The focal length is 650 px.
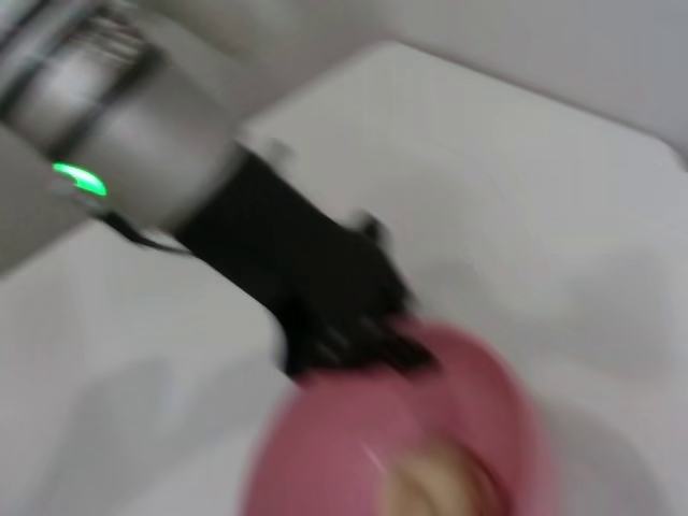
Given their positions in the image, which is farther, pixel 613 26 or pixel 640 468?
pixel 613 26

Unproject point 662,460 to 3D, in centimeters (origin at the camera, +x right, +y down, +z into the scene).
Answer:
(14.9, 9.6, 31.4)

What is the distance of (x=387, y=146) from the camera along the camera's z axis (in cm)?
58.9

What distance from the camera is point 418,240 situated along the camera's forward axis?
0.48 meters

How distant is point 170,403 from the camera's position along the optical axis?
0.45m

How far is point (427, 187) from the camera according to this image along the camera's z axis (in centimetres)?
52.6

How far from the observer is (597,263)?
412 mm

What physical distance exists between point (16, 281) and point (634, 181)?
21.90 inches

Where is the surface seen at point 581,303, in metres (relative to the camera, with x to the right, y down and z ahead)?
(0.138, 0.027, 0.394)

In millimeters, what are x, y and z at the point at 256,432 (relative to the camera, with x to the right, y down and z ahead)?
(-59, 108, 407)

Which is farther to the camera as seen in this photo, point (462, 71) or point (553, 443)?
point (462, 71)

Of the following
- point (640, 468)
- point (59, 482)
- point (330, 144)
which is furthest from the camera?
point (330, 144)

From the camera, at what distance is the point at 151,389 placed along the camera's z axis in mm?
468

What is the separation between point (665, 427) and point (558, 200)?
18.9 centimetres

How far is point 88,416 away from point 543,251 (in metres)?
0.34

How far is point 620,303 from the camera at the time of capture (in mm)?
385

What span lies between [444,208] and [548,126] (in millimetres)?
116

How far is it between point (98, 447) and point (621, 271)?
36.1 cm

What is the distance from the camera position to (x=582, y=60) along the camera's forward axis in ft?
1.62

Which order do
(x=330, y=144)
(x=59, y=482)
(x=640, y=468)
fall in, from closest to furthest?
1. (x=640, y=468)
2. (x=59, y=482)
3. (x=330, y=144)

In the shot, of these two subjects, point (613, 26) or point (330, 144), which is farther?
point (330, 144)

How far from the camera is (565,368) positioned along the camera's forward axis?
36.5 centimetres

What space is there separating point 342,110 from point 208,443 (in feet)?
1.24
